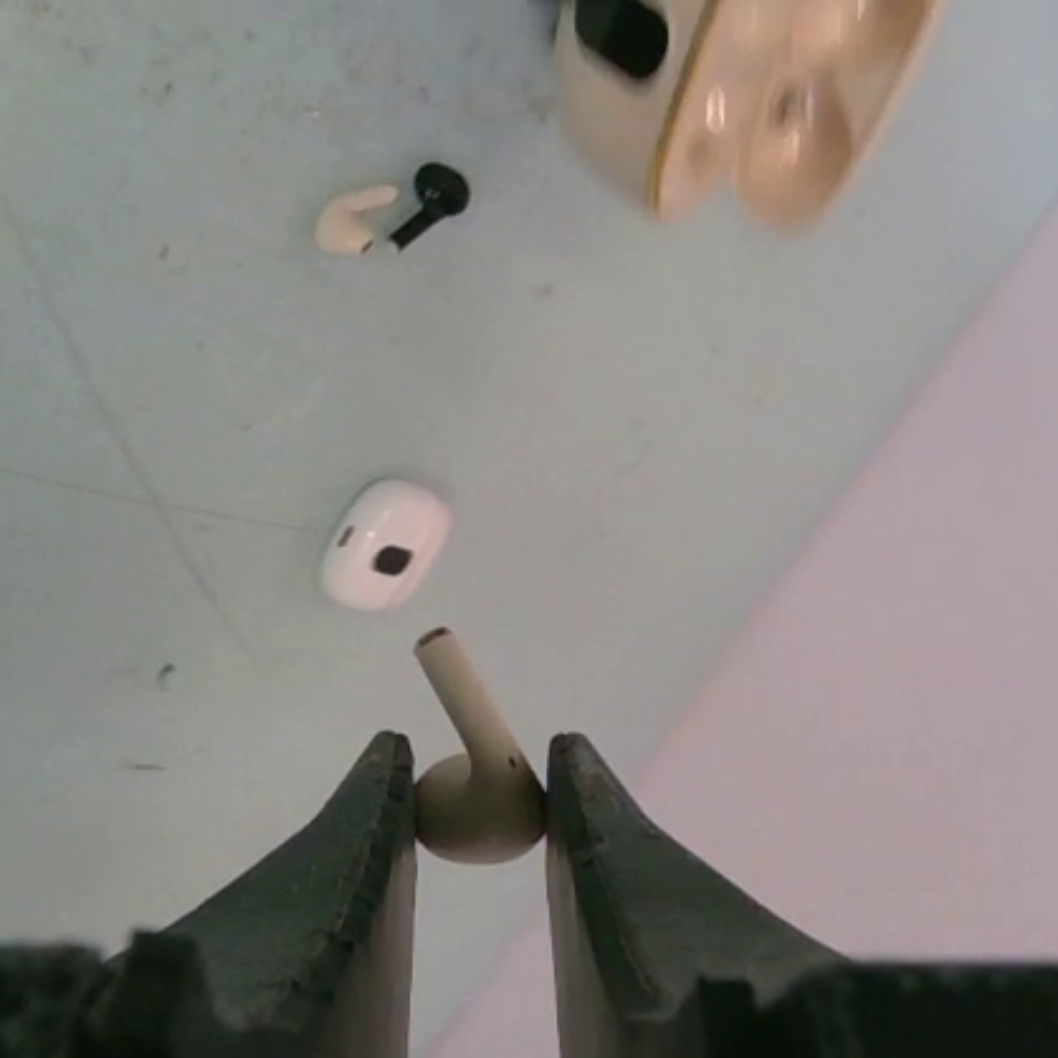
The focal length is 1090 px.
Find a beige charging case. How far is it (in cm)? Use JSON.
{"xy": [717, 89], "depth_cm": 15.9}
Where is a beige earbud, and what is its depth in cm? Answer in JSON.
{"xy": [345, 234], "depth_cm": 33.2}
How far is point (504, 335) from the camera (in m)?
0.415
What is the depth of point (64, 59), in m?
0.255
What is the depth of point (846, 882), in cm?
70.1
